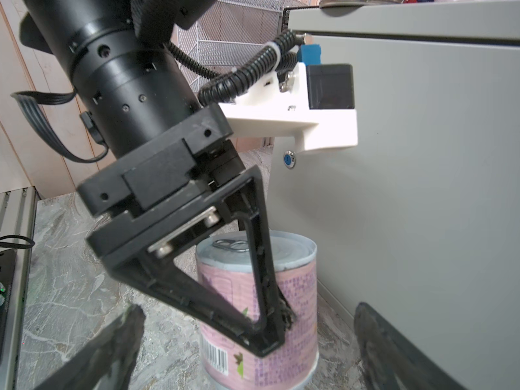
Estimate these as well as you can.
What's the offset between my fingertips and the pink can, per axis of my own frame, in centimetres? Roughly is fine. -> 0 left, 3 down, 0 back
